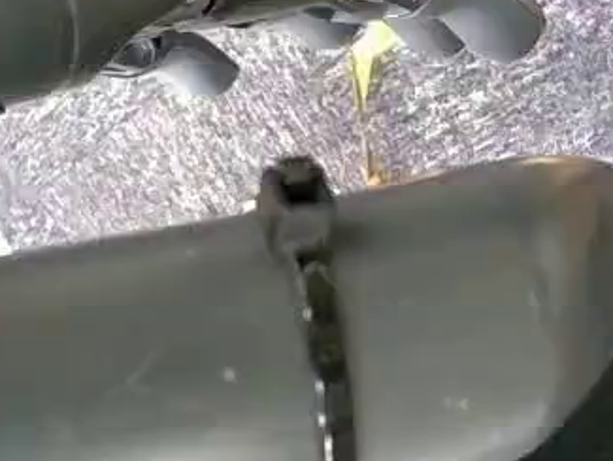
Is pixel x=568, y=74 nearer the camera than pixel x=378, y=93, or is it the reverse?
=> pixel x=568, y=74
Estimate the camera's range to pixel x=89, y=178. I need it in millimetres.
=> 995
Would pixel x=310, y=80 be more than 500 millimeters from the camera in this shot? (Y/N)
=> Y
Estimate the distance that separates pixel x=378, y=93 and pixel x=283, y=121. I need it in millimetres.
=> 112
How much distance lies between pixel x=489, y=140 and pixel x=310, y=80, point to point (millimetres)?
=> 183
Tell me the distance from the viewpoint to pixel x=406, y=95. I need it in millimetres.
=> 731
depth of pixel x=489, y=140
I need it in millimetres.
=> 707
